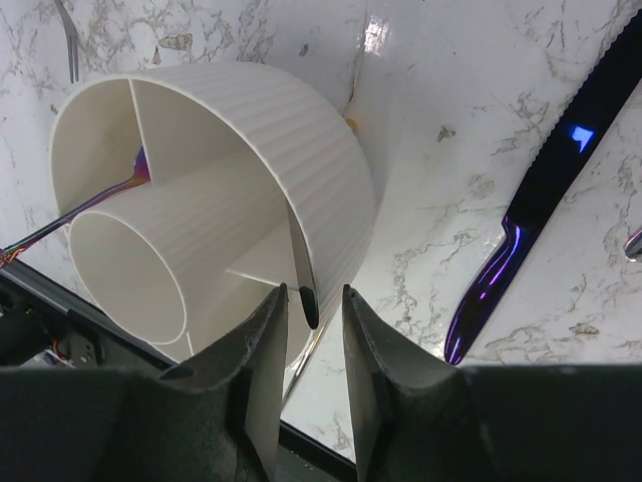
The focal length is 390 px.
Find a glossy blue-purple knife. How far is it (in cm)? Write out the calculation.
Location: (592, 110)
Endpoints: (525, 174), (561, 197)
Size in the image = √((561 − 525)² + (197 − 174)²) = 43 px
True size ≈ 1.9 cm
Distance = focal length × true size ÷ size in the image = 390 × 1.9 ÷ 43 = 17.2 cm
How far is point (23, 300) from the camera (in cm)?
48.6
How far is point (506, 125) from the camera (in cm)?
17.9
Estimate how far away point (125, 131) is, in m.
0.20
